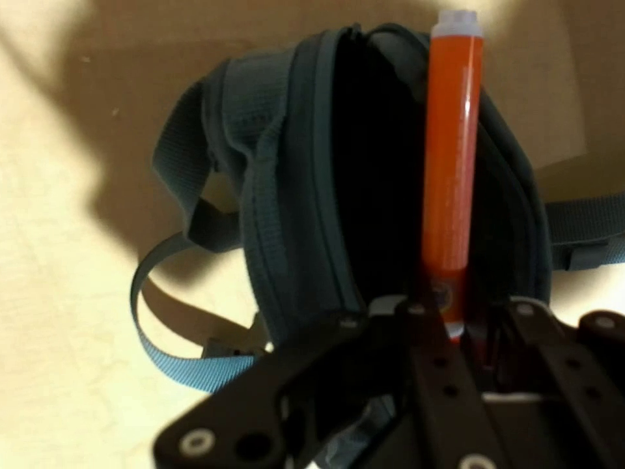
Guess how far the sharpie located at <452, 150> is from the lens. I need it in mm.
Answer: 141
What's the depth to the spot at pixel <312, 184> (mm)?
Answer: 154
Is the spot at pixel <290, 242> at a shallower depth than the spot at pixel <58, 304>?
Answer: yes
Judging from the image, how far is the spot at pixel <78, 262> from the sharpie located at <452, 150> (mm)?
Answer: 266
